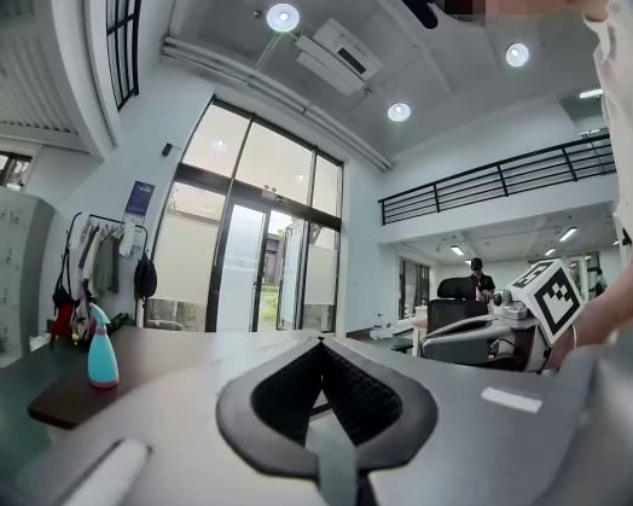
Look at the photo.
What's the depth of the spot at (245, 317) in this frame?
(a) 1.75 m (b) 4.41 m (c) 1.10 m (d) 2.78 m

d

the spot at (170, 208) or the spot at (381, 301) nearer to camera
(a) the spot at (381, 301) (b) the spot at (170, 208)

b

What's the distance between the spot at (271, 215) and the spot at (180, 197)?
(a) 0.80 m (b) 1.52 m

b

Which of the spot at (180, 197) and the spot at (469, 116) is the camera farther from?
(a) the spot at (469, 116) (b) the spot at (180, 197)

a

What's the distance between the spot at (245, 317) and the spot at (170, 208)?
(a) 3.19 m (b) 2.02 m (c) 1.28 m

b

